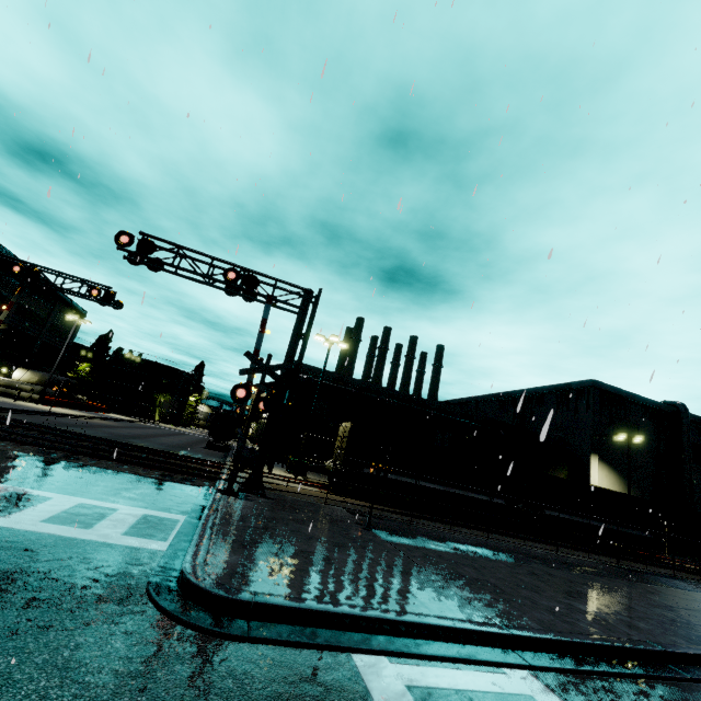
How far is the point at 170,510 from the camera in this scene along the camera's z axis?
9.35m

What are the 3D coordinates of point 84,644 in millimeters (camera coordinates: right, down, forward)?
(-2734, 3027, 3607)

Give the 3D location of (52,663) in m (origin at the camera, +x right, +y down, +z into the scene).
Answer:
(-2.78, 2.91, 3.26)

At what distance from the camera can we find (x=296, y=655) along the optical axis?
14.0 feet

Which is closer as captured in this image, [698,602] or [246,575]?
[246,575]

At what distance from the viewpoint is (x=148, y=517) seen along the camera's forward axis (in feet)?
27.3

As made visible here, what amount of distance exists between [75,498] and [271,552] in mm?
5249

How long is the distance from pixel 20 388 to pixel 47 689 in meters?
50.4

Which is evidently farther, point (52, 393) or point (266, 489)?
point (52, 393)

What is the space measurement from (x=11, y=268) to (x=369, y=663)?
26.8m

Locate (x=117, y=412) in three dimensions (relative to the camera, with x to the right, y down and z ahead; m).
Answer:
(-47.69, 12.68, 71.81)

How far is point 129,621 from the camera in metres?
4.17

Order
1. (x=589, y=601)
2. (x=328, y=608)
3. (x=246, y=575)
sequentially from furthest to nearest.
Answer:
(x=589, y=601) > (x=246, y=575) > (x=328, y=608)

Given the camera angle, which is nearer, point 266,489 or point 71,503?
point 71,503

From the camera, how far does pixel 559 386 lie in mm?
41250

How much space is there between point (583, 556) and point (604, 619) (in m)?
12.9

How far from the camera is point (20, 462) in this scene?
1076 centimetres

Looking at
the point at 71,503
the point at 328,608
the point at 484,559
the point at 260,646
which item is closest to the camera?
the point at 260,646

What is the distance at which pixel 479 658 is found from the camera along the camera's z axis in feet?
16.8

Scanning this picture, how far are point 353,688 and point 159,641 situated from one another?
224 cm

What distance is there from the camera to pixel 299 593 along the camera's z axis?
542 cm

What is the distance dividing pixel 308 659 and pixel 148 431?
44128mm

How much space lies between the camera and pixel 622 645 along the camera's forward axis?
638cm
